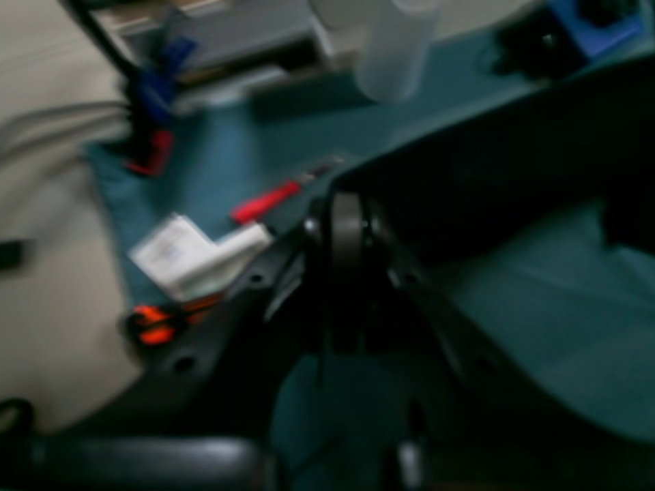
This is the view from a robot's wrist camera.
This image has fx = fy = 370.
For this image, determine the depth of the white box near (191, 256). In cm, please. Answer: Somewhere near 39.9 centimeters.
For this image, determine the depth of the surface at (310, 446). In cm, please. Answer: Somewhere near 37.5 centimeters.
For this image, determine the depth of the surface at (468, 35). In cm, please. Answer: Somewhere near 45.8 centimeters.
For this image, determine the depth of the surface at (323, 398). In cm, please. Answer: Somewhere near 38.2 centimeters.
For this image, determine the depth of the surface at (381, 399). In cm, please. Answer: Somewhere near 38.0 centimeters.
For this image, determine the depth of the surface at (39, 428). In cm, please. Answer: Somewhere near 37.0 centimeters.
